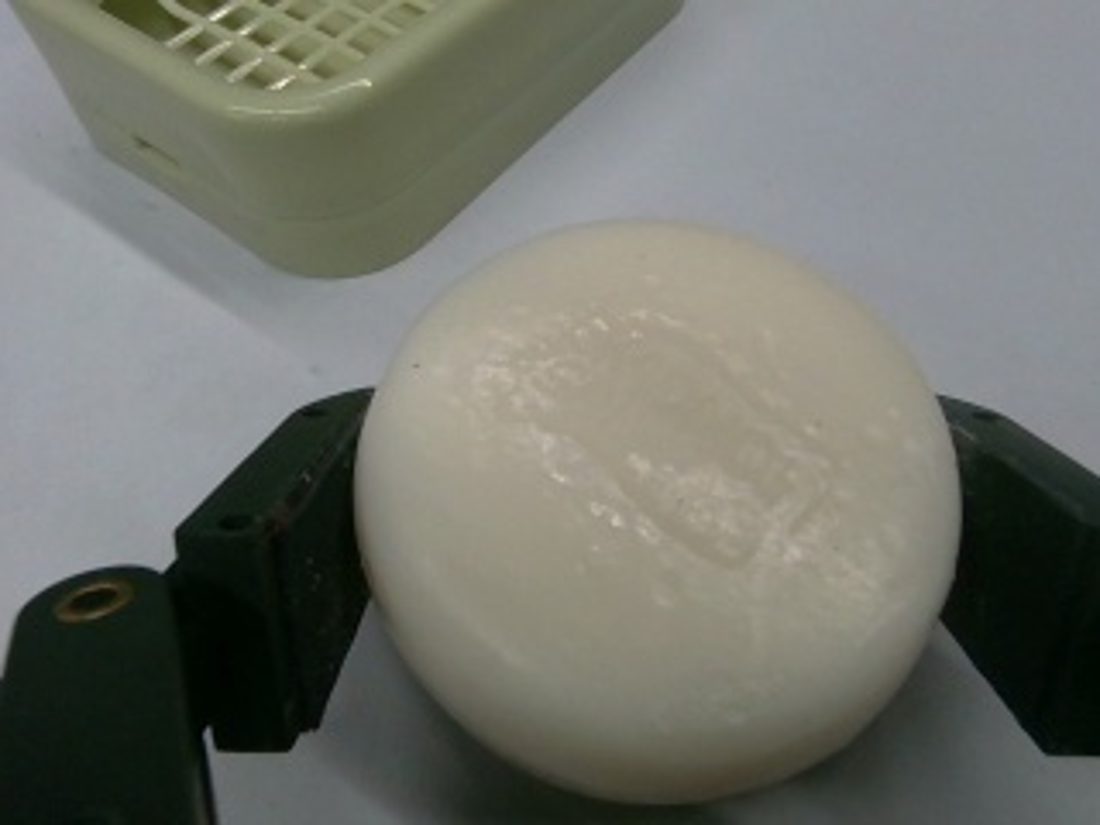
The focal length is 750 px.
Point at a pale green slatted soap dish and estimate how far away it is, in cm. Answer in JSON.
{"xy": [321, 118], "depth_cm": 10.9}
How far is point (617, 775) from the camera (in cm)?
6.1
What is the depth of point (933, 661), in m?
0.10
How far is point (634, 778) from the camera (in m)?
0.06
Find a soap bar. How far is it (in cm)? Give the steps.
Pixel: (661, 507)
Opposite edges: (403, 344), (901, 675)
Size in pixels = sqrt((901 - 403)^2 + (675 - 344)^2) = 598 px
Physical size ≈ 5.6 cm
Depth = focal length * physical size / size in pixels = 750 * 5.6 / 598 = 7.0 cm
